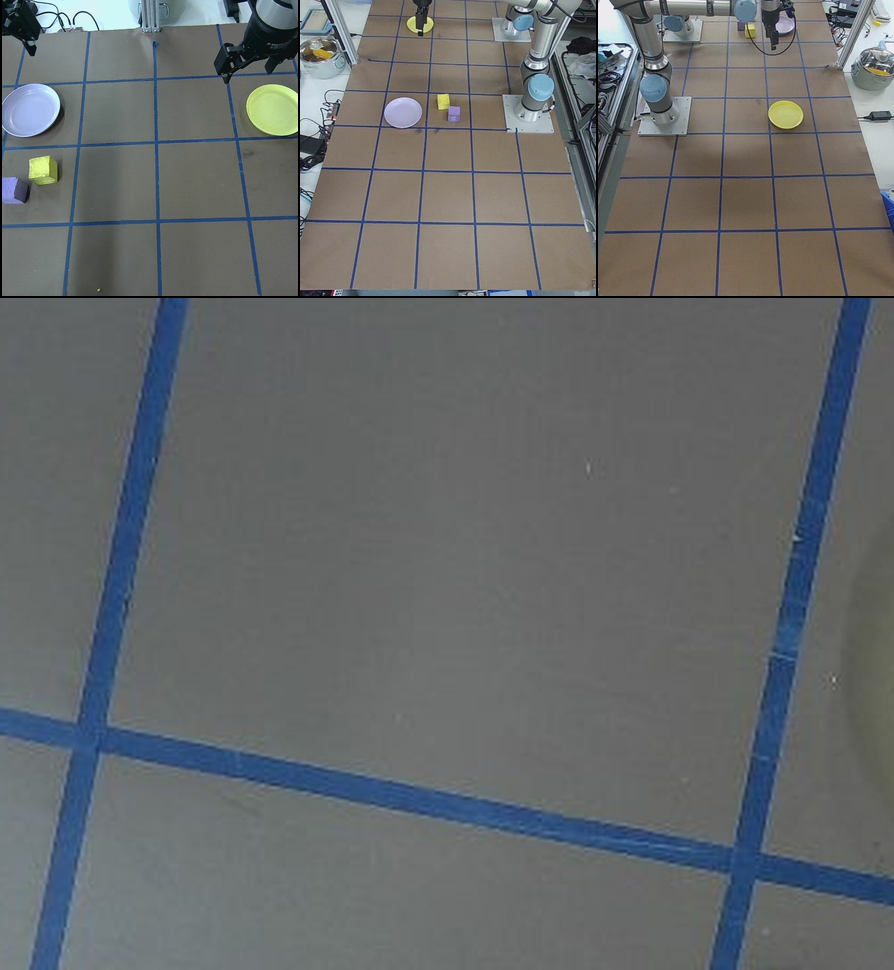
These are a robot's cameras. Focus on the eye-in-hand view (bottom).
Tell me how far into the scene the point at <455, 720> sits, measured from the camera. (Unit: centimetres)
Roughly 45.0 cm.
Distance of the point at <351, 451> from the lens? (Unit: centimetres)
It's roughly 45.7 cm from the lens.
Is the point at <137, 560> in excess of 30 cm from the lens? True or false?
true
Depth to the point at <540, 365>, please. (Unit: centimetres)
Roughly 45.1 cm from the viewpoint.
